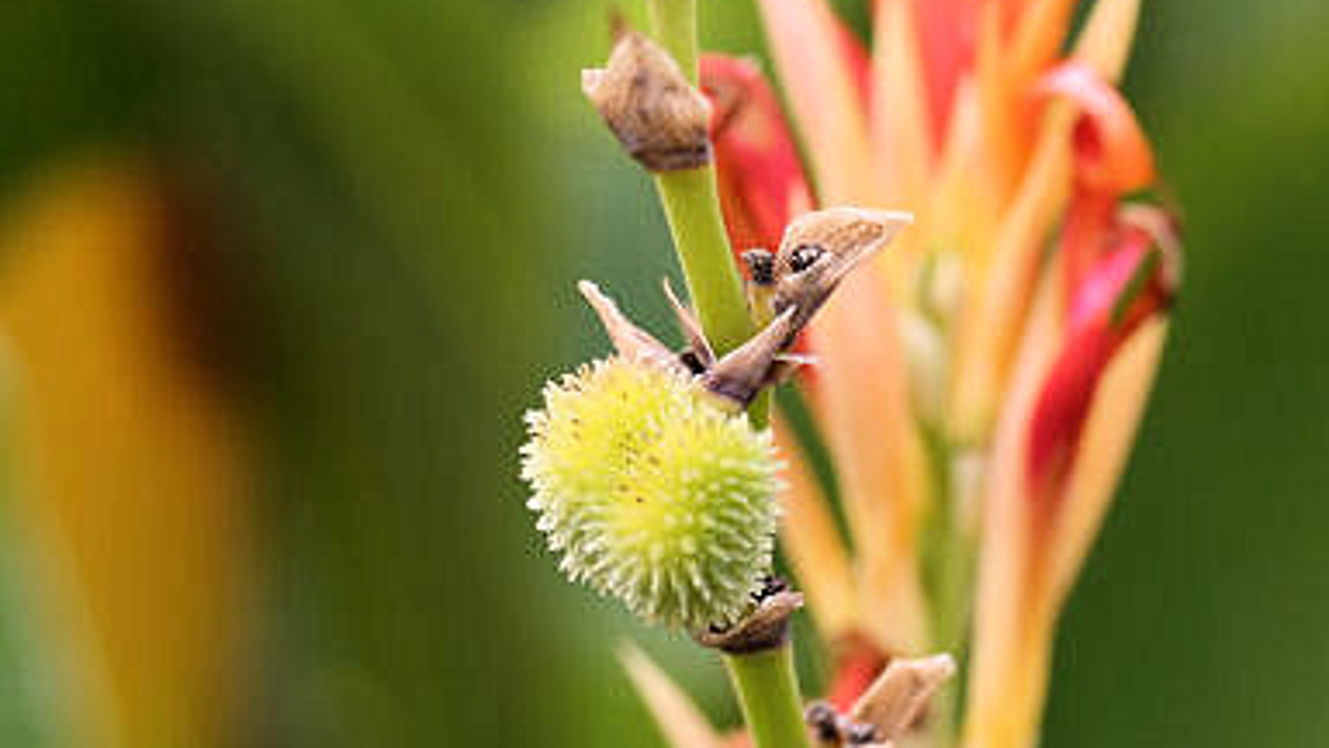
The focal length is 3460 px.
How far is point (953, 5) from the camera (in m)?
0.372
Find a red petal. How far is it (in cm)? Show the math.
Pixel: (1091, 351)
Opposite edges: (1033, 486), (1140, 230)
Apparent span = √((1140 − 1033)² + (486 − 230)²) = 277 px
Physical span ≈ 2.8 cm
Depth = focal length × physical span / apparent span = 3460 × 2.8 / 277 = 35.0 cm
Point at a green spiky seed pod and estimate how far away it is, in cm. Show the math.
Pixel: (652, 493)
Opposite edges: (555, 382), (749, 604)
Apparent span = √((749 − 555)² + (604 − 382)²) = 295 px
Physical span ≈ 2.2 cm
Depth = focal length × physical span / apparent span = 3460 × 2.2 / 295 = 25.8 cm
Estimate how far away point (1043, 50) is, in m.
0.355
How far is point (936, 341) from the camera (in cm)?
37.0
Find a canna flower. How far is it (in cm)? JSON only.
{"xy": [981, 257], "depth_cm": 36.6}
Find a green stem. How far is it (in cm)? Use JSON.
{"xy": [683, 46], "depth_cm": 27.4}
